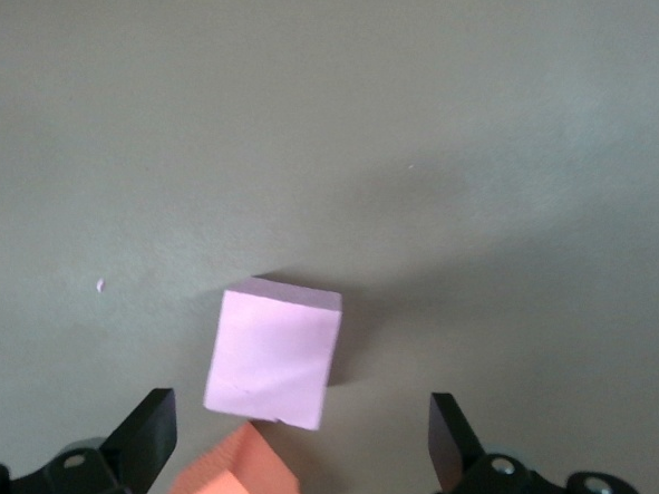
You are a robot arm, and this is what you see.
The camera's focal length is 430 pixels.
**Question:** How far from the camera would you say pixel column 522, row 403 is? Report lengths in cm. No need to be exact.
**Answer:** 28 centimetres

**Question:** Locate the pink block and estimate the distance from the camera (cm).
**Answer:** column 273, row 357, 22 centimetres

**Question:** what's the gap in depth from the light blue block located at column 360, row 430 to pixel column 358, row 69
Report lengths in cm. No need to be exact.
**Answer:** not in the image

